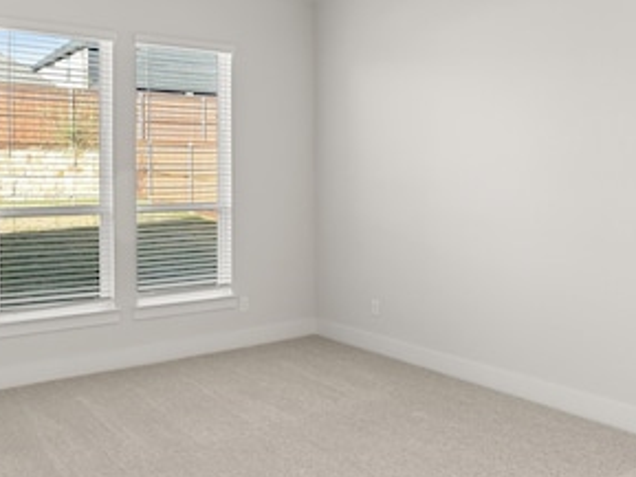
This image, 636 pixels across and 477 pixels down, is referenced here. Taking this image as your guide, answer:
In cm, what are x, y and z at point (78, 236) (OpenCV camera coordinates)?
(-175, -2, 463)

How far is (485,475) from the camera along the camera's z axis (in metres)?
3.37

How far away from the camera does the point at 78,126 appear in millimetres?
4531

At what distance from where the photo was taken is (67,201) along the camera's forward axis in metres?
4.53

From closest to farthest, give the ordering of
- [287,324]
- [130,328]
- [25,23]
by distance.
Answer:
[25,23] → [130,328] → [287,324]

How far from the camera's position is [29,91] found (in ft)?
14.0

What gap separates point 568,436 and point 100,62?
375 cm

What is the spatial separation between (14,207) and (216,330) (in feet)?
6.22

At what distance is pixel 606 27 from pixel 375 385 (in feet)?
8.48

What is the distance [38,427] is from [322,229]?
9.78ft

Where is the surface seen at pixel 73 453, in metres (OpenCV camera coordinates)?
(-1.25, 1.09, 3.33)

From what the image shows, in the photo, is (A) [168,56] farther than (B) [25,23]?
Yes

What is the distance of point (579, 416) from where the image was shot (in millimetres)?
4234

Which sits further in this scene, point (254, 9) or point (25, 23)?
point (254, 9)

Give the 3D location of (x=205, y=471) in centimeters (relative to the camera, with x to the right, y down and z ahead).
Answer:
(-56, 110, 323)

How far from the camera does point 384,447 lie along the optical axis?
12.0 feet

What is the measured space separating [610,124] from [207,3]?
295 centimetres

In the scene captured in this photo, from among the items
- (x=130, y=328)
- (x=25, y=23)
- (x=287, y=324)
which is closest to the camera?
(x=25, y=23)

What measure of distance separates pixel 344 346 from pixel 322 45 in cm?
255

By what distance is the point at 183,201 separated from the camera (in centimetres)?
518

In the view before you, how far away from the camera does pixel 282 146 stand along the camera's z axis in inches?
223

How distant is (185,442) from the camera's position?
3559 millimetres

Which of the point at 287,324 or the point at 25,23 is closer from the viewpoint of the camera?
the point at 25,23
